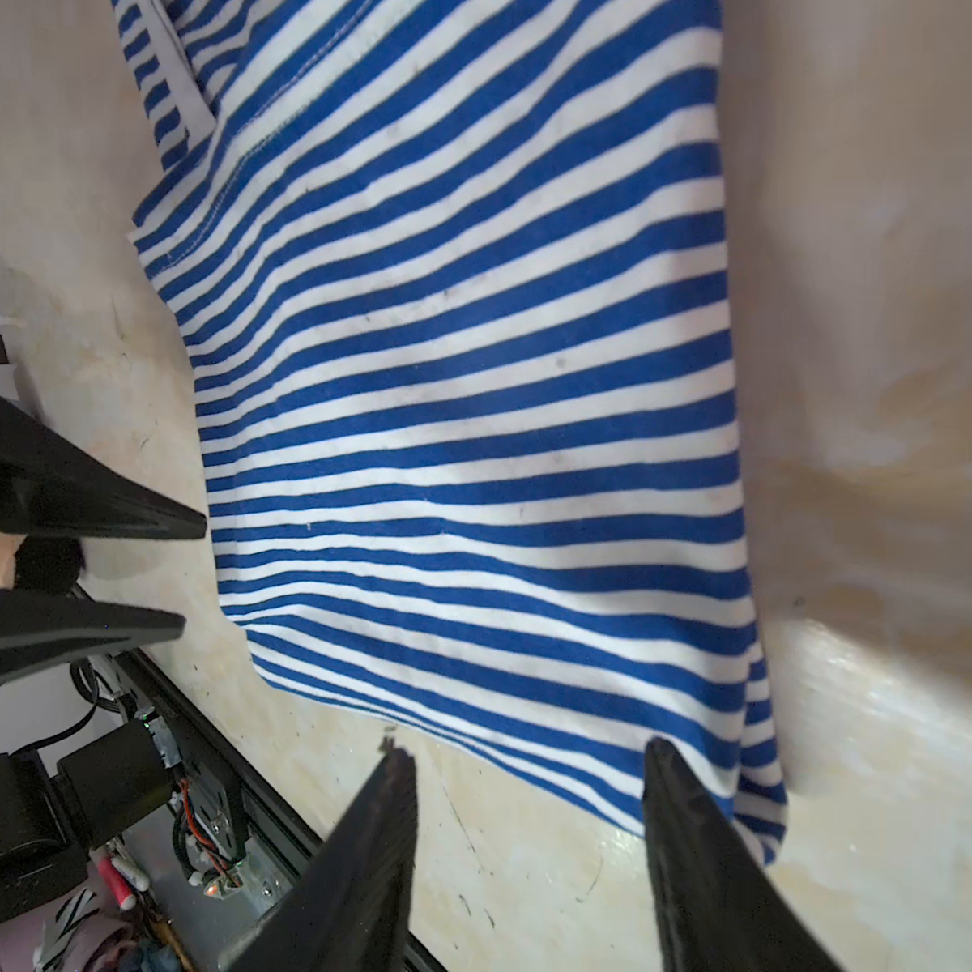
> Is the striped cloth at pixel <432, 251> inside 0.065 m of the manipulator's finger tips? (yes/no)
no
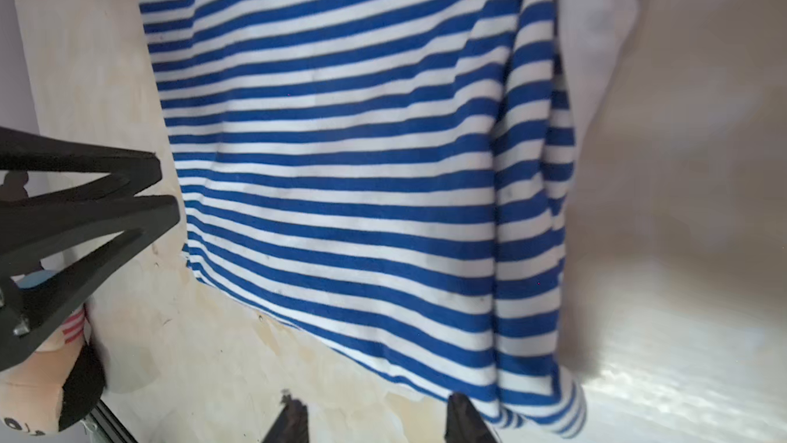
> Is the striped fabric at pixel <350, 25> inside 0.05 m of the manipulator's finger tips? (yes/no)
no
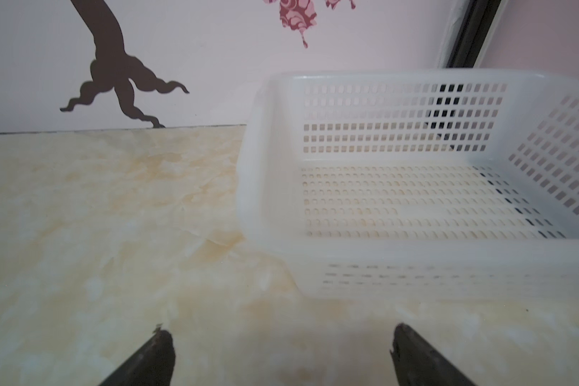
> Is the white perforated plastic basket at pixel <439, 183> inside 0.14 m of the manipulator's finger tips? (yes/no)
no
